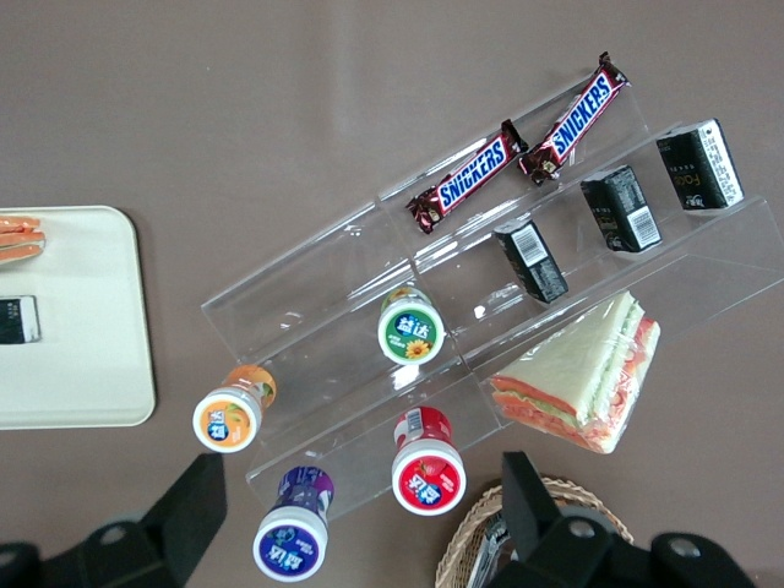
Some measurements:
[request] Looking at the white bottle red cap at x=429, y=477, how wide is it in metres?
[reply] 0.048 metres
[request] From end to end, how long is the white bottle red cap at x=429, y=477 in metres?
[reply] 0.089 metres
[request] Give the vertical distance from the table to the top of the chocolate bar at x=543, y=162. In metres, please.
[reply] 0.047 metres
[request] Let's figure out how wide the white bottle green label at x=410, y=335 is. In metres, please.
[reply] 0.045 metres
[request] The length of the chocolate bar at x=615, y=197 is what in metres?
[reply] 0.076 metres
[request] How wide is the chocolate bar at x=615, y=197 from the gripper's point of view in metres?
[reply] 0.048 metres
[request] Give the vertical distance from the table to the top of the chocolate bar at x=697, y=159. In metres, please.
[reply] 0.143 metres
